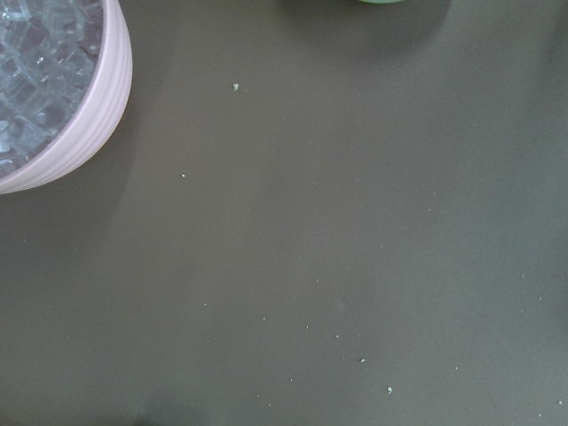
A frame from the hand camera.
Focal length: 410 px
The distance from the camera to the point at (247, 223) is 31.7 cm.
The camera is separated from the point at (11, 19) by 30.0 cm.
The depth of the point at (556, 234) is 28.9 cm.
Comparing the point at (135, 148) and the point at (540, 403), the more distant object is the point at (135, 148).
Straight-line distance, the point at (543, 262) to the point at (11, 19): 42.3 cm.
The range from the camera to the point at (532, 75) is 30.2 cm.
